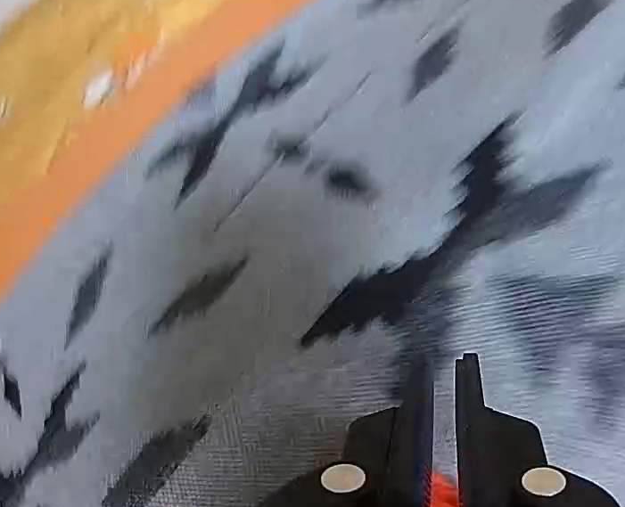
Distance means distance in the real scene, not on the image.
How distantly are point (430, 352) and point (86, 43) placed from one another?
0.84m

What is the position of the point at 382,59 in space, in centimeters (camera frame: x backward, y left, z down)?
(-34.2, -4.2, -12.6)

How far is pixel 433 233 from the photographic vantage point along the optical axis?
0.746 ft

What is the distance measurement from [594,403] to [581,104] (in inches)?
5.75

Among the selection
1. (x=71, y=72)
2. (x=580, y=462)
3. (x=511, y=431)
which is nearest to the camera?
(x=511, y=431)

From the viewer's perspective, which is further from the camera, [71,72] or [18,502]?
[71,72]

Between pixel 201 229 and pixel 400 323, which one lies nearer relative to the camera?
pixel 400 323

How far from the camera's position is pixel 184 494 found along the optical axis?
0.708 ft

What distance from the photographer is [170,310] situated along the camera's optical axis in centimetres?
29.3

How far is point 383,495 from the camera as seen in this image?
7.6cm

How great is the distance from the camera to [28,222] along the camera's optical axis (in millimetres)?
473

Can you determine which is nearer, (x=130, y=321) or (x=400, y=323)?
(x=400, y=323)

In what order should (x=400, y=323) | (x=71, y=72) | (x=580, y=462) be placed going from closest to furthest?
1. (x=580, y=462)
2. (x=400, y=323)
3. (x=71, y=72)

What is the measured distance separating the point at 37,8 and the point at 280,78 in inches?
44.87

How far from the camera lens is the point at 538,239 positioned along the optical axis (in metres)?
0.20

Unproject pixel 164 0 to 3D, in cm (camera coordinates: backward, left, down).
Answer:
(-73.6, 23.6, -36.3)

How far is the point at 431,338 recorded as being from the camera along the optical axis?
0.20 meters

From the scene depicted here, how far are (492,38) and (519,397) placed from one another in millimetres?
215

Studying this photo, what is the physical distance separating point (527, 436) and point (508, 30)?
272 millimetres

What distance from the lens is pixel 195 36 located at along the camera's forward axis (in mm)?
529

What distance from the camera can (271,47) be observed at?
1.349 feet

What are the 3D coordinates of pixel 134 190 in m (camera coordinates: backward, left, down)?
(-0.387, 0.132, -0.044)

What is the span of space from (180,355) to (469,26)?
25.7 cm
